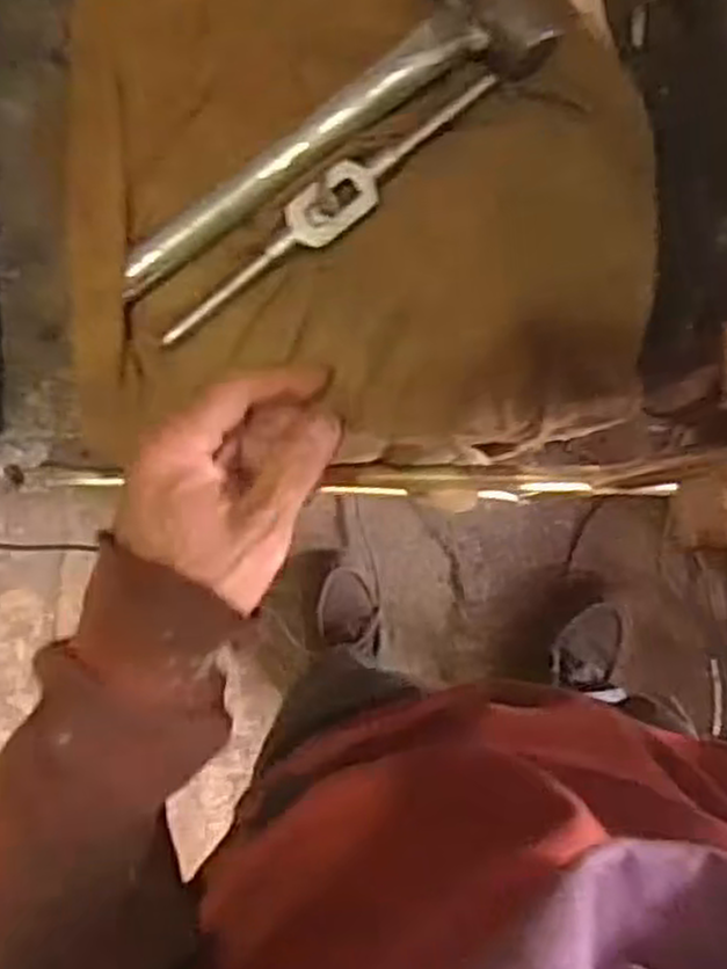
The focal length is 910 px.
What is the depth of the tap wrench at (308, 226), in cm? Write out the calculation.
Edge pixels: (161, 344), (493, 74)
True size across the view ≈ 21.4 cm
Apparent size = √((493 − 161)² + (344 − 74)²) = 428 px
Distance = focal length × true size ÷ apparent size = 910 × 21.4 ÷ 428 = 45.5 cm
